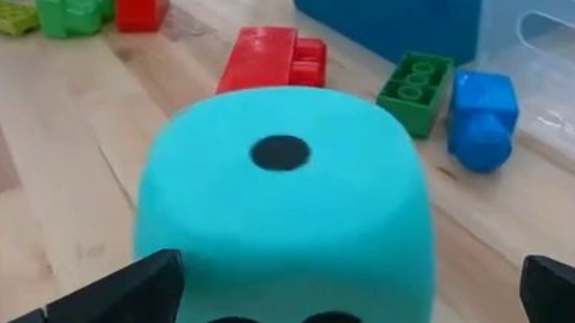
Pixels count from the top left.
Answer this for the image: the surface at 375,314 closer to the camera than the surface at 495,100?
Yes.
Range to the surface at 97,146 (mm)?
278
i need the depth for the surface at 188,272
Give it in mm.
111
how far is the surface at 97,146 from the surface at 166,205 in real life
Give it in mm.
180
distance camera the surface at 515,224
Give it in mm.
222
